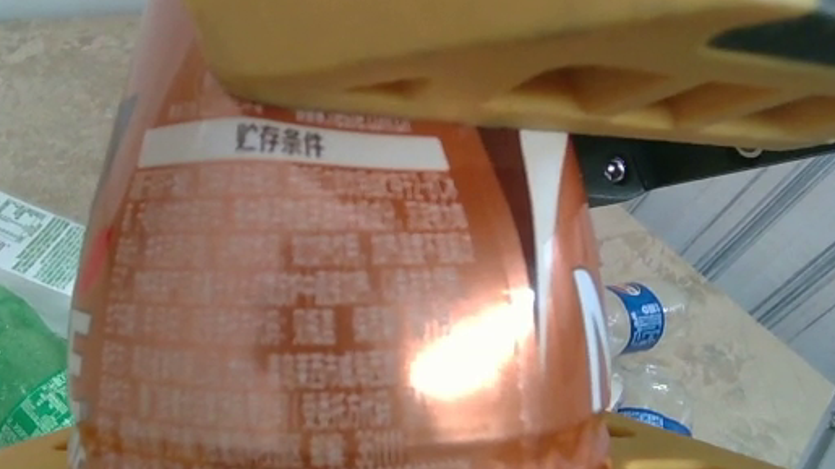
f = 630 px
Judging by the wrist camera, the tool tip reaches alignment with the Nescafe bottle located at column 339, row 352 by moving up.
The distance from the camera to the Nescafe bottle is 5.1 centimetres.
